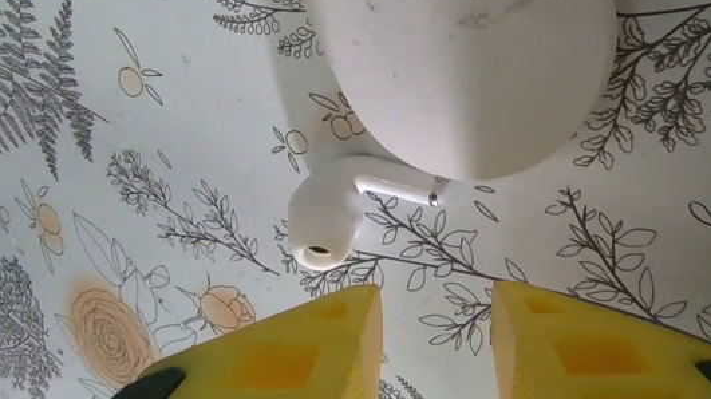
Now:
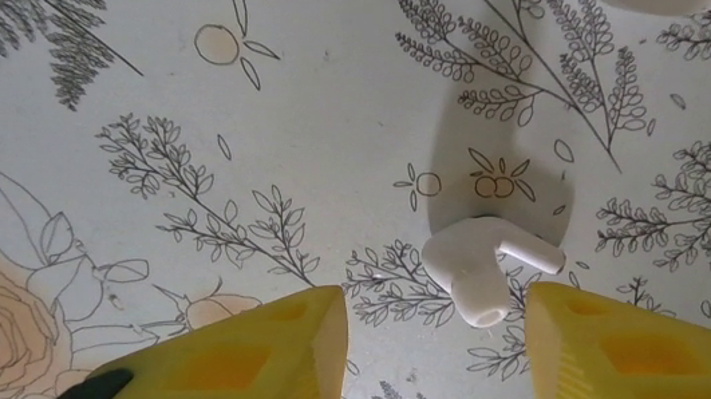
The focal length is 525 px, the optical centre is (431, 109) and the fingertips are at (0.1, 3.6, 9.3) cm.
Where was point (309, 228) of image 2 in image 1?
[238, 211]
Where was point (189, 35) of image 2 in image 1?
[116, 82]
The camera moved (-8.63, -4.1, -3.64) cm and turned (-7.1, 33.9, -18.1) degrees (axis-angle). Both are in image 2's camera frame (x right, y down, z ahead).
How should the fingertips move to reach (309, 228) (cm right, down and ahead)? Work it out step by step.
In image 1: (238, 211)
Lens distortion: small
Corrected for the turn = (238, 211) rotated by (7.1, -33.9, 18.1) degrees = (-313, 12)
Shift in x = -313 - 309 = -622 px
Pixels from centre = -313 - 431 = -744 px
Depth = (focal length * move right - pixels from centre * move ahead) / shift = (525 * (-8.63) - (-744) * (-3.64)) / (-622) = (-4530.75 - 2708.16) / (-622) = -7238.91 / (-622) = 11.6 cm
Right of the camera = (x - centre x) * depth / focal length = (309 - 431) * 11.6 / 525 = -2.7 cm
Down from the camera = (y - centre y) * depth / focal length = (228 - 109) * 11.6 / 525 = 2.6 cm
From the fingertips = (right, down, depth) - fingertips = (-2.7, 2.6, 11.6) - (0.1, 3.6, 9.3) = (-2.8, -1.0, 2.3) cm
Would closing now pinch that exact spot? no
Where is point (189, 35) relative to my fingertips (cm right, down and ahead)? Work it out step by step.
In image 1: (116, 82)
Lens distortion: small
Corrected for the turn = (116, 82) rotated by (7.1, -33.9, 18.1) degrees = (-634, -333)
Shift in x = -634 - 189 = -823 px
Pixels from centre = -634 - 431 = -1065 px
Depth = (focal length * move right - pixels from centre * move ahead) / shift = (525 * (-8.63) - (-1065) * (-3.64)) / (-823) = (-4530.75 - 3876.6) / (-823) = -8407.35 / (-823) = 10.2 cm
Right of the camera = (x - centre x) * depth / focal length = (189 - 431) * 10.2 / 525 = -4.7 cm
Down from the camera = (y - centre y) * depth / focal length = (35 - 109) * 10.2 / 525 = -1.4 cm
From the fingertips = (right, down, depth) - fingertips = (-4.7, -1.4, 10.2) - (0.1, 3.6, 9.3) = (-4.8, -5.0, 0.9) cm
Would closing now pinch that exact spot? no
